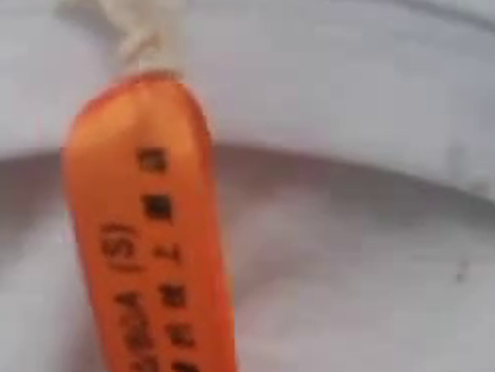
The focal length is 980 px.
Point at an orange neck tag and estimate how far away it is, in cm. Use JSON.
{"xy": [138, 148], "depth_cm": 8.3}
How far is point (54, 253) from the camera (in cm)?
10.2
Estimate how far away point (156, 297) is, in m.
0.090
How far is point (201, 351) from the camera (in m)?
0.092
